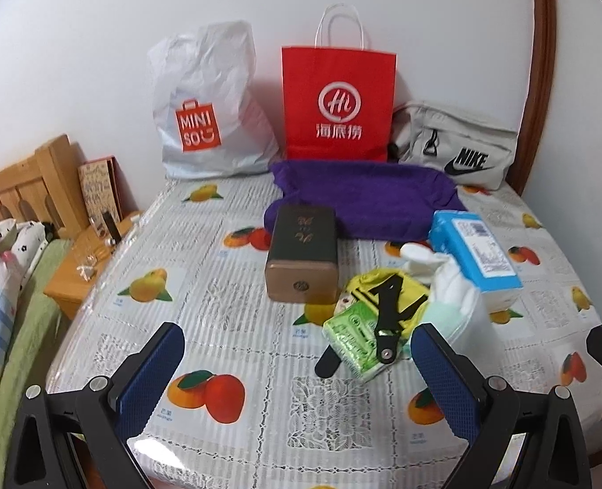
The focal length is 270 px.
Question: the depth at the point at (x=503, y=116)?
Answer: 575 mm.

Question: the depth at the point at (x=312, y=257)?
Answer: 297 mm.

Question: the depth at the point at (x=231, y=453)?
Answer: 189 mm.

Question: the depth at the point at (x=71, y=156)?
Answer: 622 mm.

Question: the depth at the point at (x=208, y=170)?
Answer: 535 mm.

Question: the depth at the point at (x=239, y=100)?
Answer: 433 mm.

